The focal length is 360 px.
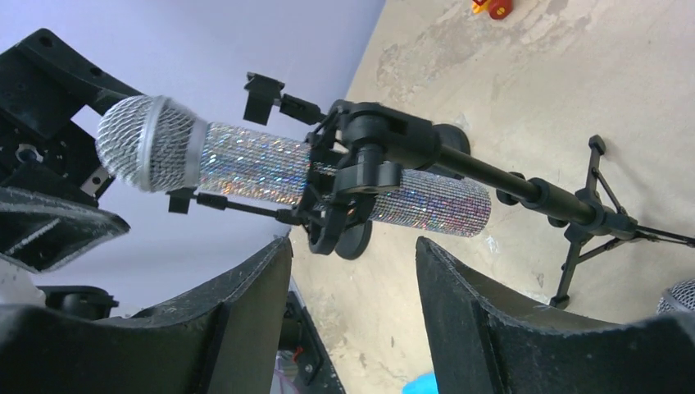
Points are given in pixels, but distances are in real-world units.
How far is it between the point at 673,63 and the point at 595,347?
38.2cm

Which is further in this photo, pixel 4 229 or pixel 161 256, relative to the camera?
pixel 161 256

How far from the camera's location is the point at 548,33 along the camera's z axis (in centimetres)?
40.4

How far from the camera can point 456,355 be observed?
8.7cm

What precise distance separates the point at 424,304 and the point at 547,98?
14.06 inches

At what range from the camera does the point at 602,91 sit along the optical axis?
0.343 meters

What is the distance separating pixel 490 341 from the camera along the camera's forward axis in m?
0.065

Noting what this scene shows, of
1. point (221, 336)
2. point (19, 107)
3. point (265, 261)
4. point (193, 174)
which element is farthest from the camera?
point (19, 107)

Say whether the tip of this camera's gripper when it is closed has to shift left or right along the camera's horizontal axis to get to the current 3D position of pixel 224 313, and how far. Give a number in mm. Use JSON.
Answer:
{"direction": "left", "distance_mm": 26}

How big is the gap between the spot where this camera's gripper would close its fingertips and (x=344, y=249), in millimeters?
491

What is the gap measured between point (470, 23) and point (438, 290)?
0.512 m

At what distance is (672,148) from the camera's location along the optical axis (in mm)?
289

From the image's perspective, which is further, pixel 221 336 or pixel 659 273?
pixel 659 273

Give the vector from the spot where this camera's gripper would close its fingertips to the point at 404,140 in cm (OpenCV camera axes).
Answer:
(2.2, -5.1, -0.4)

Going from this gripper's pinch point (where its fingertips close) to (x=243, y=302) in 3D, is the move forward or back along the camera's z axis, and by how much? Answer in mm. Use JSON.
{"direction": "back", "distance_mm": 61}

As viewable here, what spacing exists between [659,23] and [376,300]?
1.518ft

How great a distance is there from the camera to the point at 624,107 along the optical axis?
324 mm

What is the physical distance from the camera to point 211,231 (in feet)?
2.806

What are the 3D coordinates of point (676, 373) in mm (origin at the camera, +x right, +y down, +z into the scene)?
(29, 15, 31)

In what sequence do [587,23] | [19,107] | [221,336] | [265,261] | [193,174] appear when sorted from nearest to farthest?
[221,336] < [265,261] < [193,174] < [19,107] < [587,23]

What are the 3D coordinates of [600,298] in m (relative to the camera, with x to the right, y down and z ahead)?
(0.217, 0.085, 0.310)

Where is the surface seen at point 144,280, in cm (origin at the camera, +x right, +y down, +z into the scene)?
(-49.4, 18.5, 83.3)

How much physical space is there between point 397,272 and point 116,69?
1.993 ft

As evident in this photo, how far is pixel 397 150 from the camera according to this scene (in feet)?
0.475

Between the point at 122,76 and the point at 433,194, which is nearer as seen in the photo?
the point at 433,194

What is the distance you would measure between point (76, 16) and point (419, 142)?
0.708 m

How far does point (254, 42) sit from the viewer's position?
705 mm
